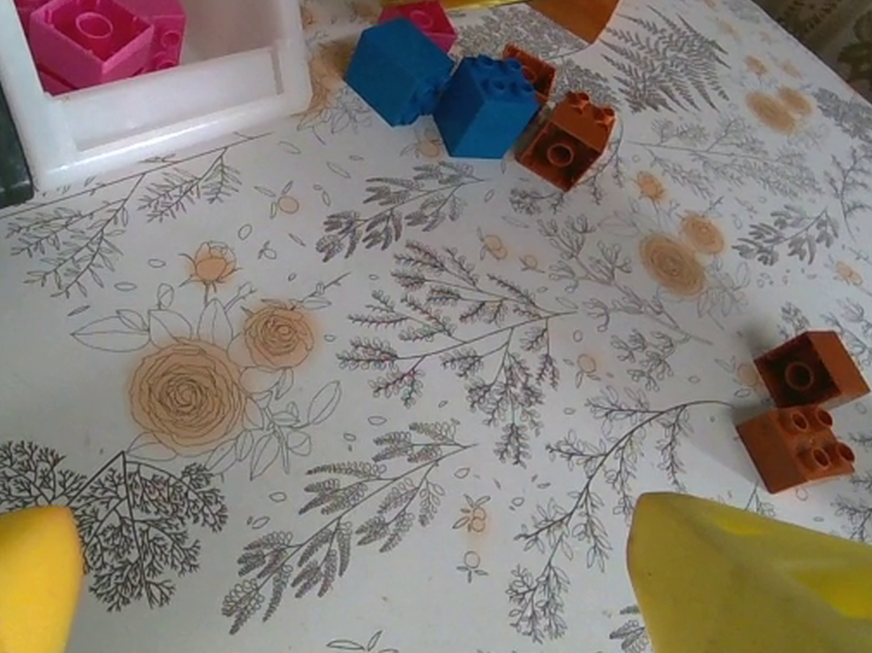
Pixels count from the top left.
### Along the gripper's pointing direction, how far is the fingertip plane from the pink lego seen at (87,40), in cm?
18.7 centimeters

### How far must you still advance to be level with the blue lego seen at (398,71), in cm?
26.8 centimeters

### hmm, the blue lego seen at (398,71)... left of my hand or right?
right

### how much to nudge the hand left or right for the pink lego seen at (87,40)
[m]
0.094 meters to the left

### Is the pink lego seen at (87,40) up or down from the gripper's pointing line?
up

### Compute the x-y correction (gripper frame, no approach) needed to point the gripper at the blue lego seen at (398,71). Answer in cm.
2.5 centimeters to the right; 2.4 centimeters up

